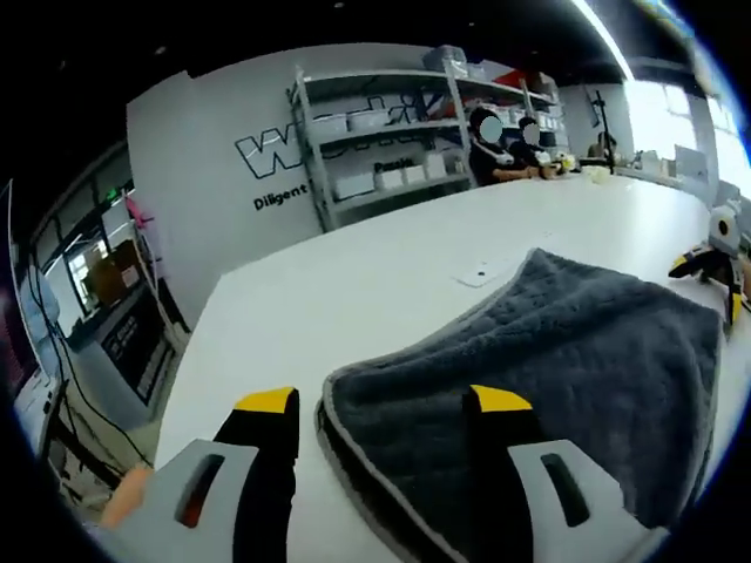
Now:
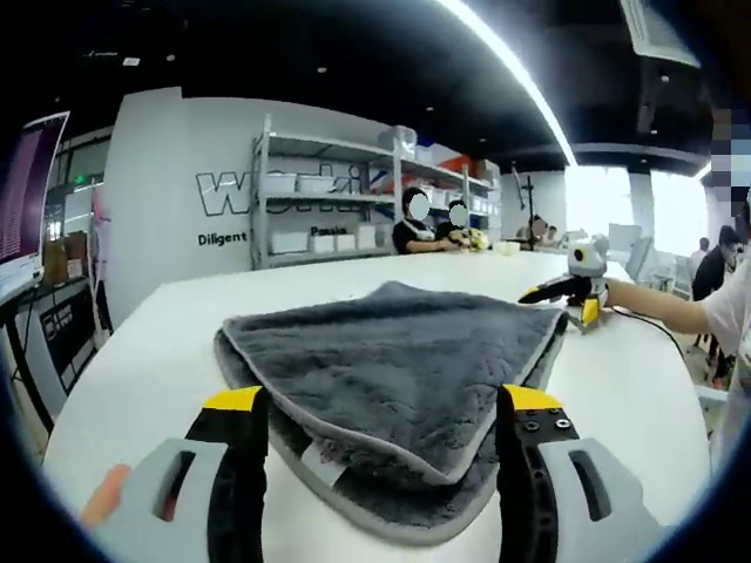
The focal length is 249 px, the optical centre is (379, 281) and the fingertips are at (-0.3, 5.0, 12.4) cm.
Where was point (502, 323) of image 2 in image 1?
[685, 336]
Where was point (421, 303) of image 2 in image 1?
[604, 307]
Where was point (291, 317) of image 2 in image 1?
[437, 372]
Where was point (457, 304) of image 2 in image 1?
[633, 301]
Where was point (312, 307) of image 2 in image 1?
[463, 345]
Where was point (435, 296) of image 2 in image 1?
[605, 289]
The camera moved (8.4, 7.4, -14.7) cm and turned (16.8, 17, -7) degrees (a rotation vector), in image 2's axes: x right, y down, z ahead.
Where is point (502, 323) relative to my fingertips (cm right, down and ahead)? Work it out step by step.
Match in image 1: (685, 336)
Lens distortion: too large to triangulate
Depth ≈ 27.6 cm
Right of the camera ≈ 15.1 cm
Down from the camera ≈ 5.2 cm
Offset = (right, down, depth) − fingertips = (15.1, 5.2, 27.6) − (-0.3, 5.0, 12.4) = (15.4, 0.2, 15.2) cm
Between the fingers? no
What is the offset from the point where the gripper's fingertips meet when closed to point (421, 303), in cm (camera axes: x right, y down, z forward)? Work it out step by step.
Match in image 1: (604, 307)
Lens distortion: too large to triangulate
Depth ≈ 34.3 cm
Right of the camera = (x − centre x) × depth ÷ focal length = (421 − 379) × 34.3 ÷ 249 = 5.8 cm
Down from the camera = (y − centre y) × depth ÷ focal length = (303 − 281) × 34.3 ÷ 249 = 3.0 cm
Offset = (right, down, depth) − fingertips = (5.8, 3.0, 34.3) − (-0.3, 5.0, 12.4) = (6.1, -2.0, 21.9) cm
Between the fingers? no
